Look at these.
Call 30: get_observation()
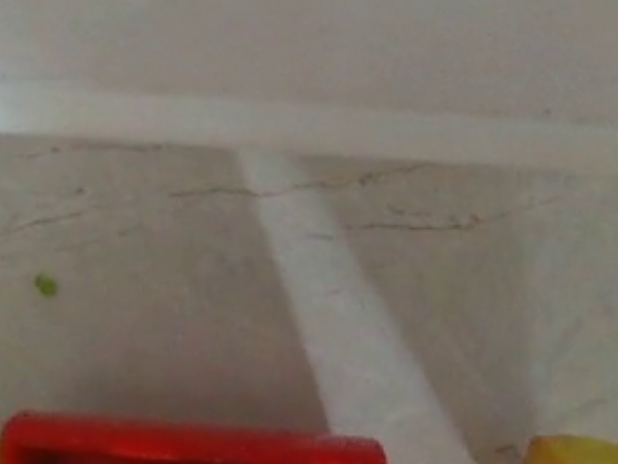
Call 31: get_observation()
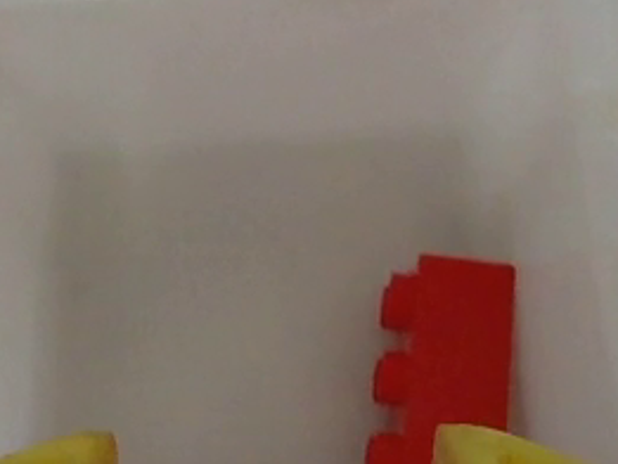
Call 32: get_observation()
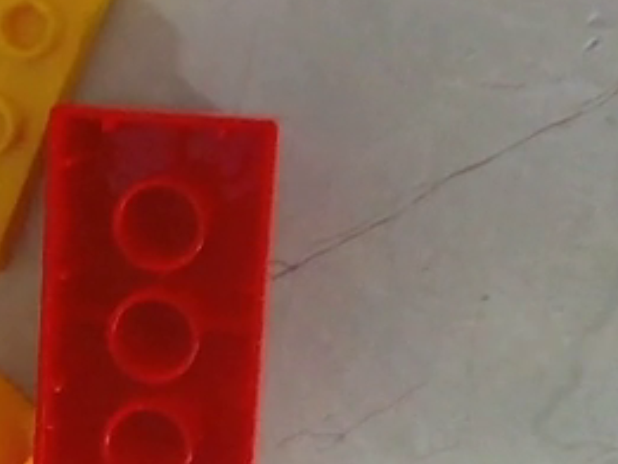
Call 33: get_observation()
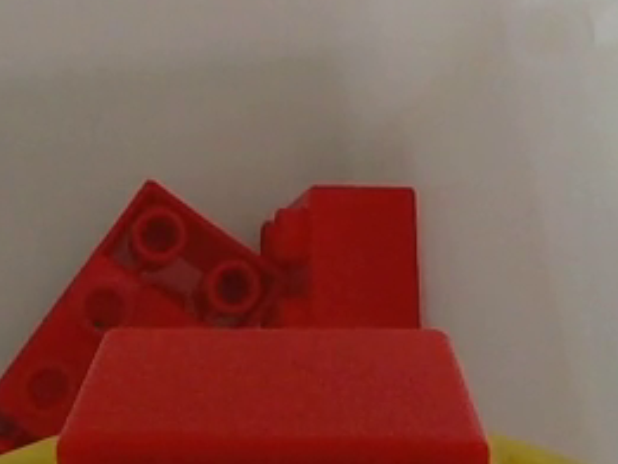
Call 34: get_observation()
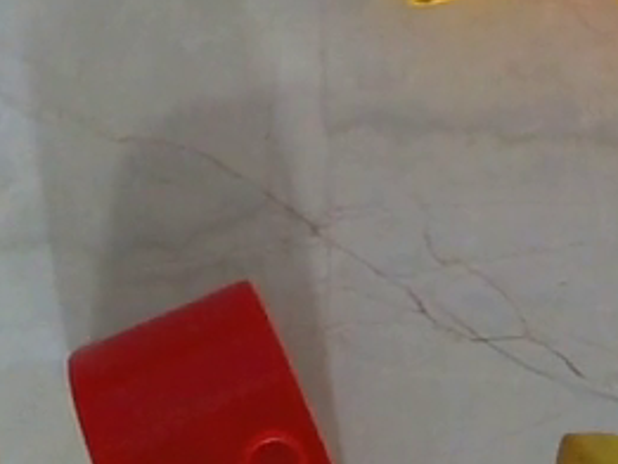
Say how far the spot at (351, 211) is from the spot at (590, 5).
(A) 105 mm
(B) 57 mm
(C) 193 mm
B
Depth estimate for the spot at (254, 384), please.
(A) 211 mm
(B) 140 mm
B
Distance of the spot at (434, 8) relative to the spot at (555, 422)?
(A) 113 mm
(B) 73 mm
B
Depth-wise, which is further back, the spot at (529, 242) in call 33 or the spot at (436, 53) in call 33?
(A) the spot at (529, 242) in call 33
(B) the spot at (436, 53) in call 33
B
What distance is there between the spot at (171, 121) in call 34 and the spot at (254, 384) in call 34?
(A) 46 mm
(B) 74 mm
A
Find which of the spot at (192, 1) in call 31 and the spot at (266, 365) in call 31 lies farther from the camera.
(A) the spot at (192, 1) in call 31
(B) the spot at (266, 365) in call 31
B
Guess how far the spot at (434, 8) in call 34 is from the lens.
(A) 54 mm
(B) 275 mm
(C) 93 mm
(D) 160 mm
D
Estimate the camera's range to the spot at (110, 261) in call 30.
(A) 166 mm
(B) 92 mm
B
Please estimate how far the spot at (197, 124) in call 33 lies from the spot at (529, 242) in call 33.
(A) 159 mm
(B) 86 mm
B
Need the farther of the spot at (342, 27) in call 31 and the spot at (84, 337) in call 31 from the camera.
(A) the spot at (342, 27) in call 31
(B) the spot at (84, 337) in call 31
B
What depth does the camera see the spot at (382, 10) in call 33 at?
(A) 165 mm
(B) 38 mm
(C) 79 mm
A
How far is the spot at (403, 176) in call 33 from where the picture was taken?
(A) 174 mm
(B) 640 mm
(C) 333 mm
A
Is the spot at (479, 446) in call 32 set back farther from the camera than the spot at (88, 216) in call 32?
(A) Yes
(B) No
A
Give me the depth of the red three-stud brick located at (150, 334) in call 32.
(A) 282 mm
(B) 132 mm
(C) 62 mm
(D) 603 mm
B
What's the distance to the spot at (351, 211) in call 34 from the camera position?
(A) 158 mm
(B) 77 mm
A
